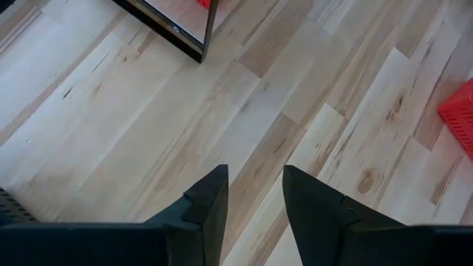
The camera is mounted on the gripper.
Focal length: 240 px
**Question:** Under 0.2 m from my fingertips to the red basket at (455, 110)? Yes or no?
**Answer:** No

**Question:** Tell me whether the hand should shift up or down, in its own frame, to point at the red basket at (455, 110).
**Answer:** Down

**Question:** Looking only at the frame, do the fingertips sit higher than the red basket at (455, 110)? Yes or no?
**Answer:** No

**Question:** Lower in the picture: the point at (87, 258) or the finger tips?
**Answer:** The point at (87, 258)

